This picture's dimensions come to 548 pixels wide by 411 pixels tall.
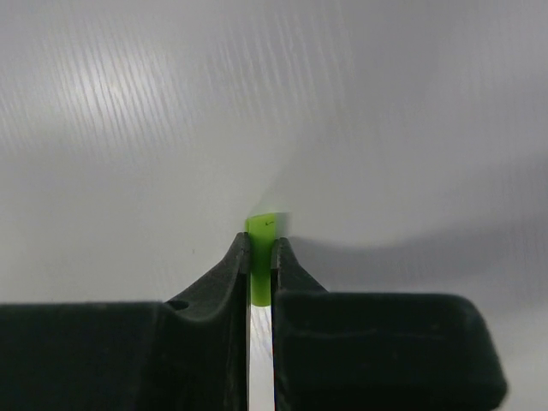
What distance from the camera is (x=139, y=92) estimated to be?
0.478 feet

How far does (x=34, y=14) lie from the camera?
145 millimetres

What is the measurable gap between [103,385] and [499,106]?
0.151m

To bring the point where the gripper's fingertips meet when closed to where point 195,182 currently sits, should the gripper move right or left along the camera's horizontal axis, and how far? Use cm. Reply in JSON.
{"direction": "left", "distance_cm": 3.5}

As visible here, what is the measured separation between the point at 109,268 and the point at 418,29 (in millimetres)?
173

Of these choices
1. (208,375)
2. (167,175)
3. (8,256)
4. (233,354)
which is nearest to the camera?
(208,375)

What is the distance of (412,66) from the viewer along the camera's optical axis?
0.130m

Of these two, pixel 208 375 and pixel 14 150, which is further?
pixel 14 150

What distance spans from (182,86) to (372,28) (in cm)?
8.0

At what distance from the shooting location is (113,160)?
0.154 metres

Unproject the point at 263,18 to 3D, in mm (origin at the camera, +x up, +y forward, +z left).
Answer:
(74, 133, 7)

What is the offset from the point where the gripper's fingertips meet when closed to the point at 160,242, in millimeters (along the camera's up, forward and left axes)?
(-2, 9, 54)

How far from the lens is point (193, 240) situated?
0.156m

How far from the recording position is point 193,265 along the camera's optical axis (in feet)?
0.521

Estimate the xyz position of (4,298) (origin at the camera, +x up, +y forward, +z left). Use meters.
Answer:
(-0.051, 0.177, 0.147)

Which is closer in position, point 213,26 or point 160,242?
point 213,26

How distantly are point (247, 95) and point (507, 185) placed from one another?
112mm

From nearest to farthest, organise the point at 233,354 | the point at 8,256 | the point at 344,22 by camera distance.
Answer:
the point at 233,354 → the point at 344,22 → the point at 8,256

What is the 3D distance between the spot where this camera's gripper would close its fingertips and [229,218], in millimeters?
22

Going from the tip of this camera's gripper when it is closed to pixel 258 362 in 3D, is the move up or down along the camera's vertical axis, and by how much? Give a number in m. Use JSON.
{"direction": "down", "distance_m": 0.062}

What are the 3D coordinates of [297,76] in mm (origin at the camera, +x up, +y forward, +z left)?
(51, 136, -7)

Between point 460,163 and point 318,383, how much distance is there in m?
0.129

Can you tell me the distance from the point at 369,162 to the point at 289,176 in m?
0.034

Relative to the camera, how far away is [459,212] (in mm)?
138

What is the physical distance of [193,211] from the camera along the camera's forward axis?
0.503 feet

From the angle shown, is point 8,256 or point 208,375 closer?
point 208,375

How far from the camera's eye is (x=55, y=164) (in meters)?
0.158
